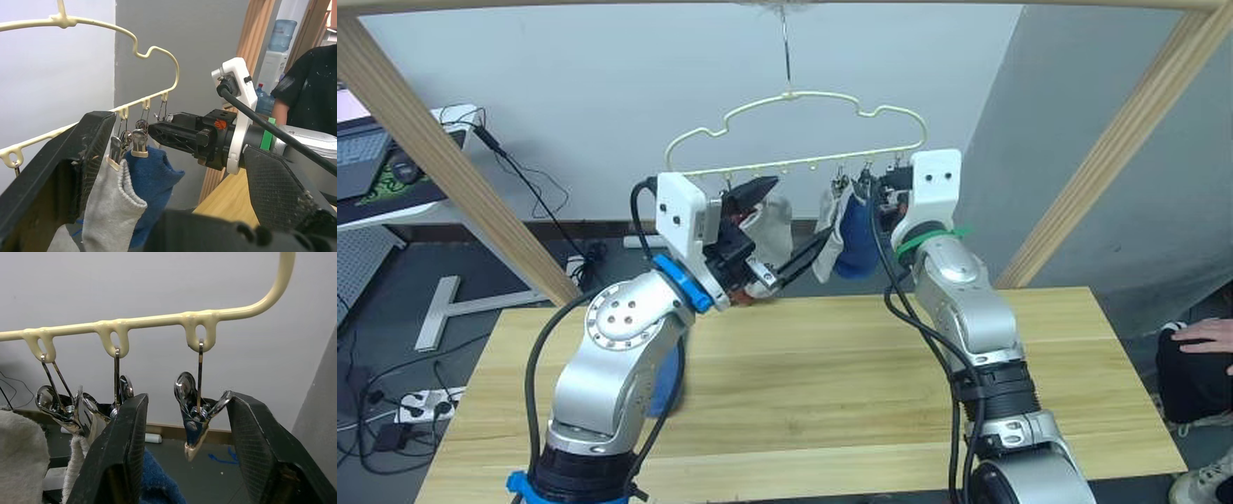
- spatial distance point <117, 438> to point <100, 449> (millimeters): 6
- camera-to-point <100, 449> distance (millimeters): 65
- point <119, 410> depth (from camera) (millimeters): 80
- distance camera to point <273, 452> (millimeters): 61
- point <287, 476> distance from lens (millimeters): 61
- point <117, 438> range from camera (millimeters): 66
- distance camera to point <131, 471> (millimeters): 65
